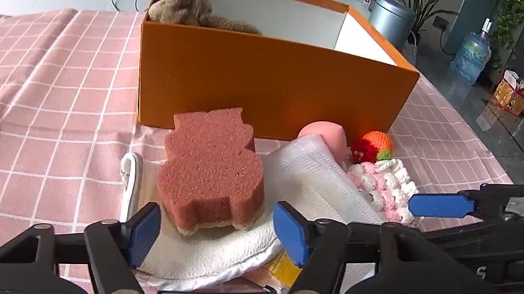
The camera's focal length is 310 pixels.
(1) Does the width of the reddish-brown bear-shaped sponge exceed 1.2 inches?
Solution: yes
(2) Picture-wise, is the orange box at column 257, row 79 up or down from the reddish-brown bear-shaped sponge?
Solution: up
